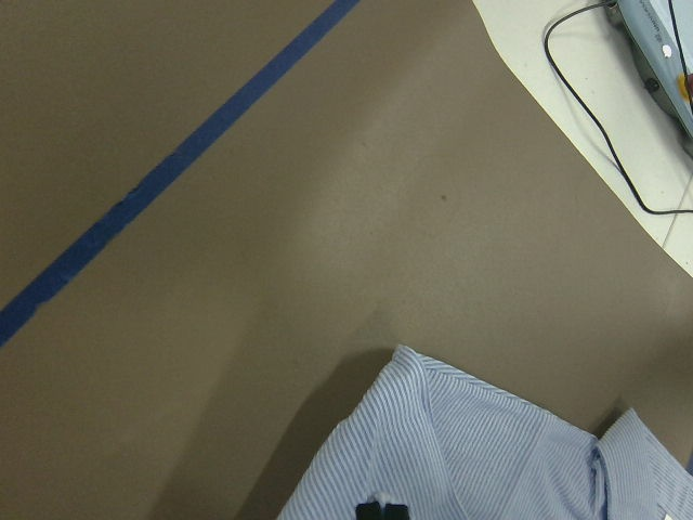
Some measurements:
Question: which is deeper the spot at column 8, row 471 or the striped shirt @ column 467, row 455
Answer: That would be the striped shirt @ column 467, row 455.

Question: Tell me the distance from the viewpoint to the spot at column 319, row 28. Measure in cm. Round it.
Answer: The camera is 29cm from the spot at column 319, row 28.

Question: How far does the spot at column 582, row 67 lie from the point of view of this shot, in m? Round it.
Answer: I'd estimate 0.56m.

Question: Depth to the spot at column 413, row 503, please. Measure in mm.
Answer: 243mm from the camera.

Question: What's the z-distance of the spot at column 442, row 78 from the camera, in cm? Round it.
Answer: It's roughly 32cm from the lens.

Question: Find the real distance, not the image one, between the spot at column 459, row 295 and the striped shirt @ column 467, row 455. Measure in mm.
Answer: approx 90mm

